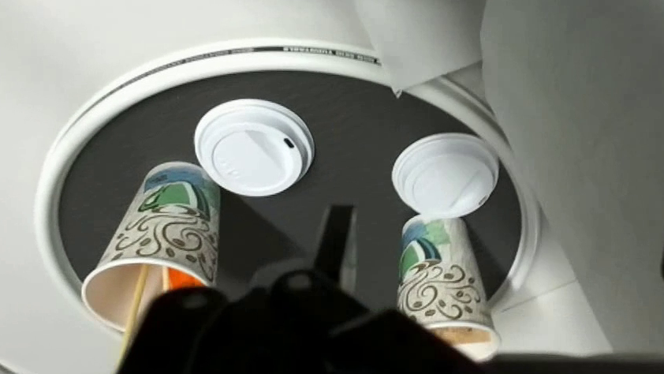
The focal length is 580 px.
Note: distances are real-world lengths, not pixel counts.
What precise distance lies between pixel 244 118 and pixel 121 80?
0.303ft

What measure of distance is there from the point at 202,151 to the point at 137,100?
58mm

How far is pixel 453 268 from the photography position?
47.7 cm

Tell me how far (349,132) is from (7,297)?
41.2 centimetres

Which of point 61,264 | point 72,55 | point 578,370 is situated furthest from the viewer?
point 61,264

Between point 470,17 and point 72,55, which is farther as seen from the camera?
point 72,55

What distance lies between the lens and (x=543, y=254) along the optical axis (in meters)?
0.583

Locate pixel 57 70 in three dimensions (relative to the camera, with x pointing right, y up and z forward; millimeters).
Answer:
(-198, 86, 447)

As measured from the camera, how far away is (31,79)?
0.452 meters

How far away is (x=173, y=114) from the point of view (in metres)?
0.454

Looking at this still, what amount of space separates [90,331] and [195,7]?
16.73 inches

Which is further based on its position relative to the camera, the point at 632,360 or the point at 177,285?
the point at 177,285

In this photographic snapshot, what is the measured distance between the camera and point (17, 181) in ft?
1.721

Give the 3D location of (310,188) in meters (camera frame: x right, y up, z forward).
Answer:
(-0.018, -0.001, 0.508)

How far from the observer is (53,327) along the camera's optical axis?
0.674 meters

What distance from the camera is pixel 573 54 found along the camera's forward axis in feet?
0.962

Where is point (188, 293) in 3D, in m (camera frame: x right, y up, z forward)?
(-0.026, -0.020, 0.111)

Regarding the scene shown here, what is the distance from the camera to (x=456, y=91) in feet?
1.423

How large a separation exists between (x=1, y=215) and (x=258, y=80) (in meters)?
0.286

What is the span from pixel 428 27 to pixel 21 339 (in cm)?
57.2

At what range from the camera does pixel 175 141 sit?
1.549 ft

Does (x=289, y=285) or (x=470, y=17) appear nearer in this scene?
(x=289, y=285)

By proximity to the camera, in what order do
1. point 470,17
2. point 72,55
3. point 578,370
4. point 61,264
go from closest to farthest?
point 578,370, point 470,17, point 72,55, point 61,264
